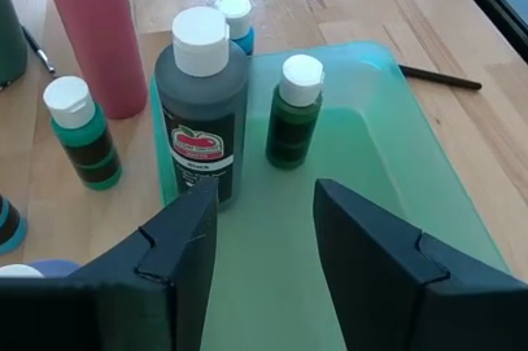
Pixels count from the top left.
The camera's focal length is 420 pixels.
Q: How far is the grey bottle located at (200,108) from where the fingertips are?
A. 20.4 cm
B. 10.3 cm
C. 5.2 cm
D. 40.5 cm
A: B. 10.3 cm
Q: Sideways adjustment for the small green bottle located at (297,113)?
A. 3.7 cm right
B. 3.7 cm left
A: A. 3.7 cm right
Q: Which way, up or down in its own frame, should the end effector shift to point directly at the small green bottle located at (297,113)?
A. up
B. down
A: B. down
